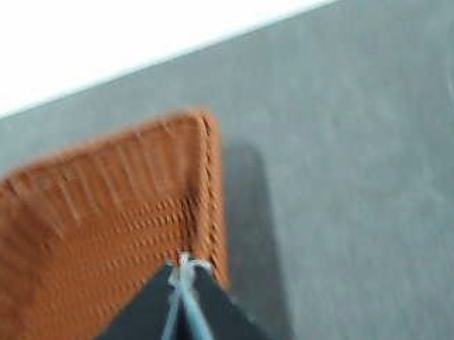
In which lateral direction, left or right, does the basket at (x=80, y=262) sit relative to the gripper?
(A) left (B) right
Answer:
(A)
Forward gap along the gripper's pointing direction between gripper tips and the basket at (x=80, y=262)?
(A) 305 mm (B) 166 mm (C) 559 mm
Answer:
(A)
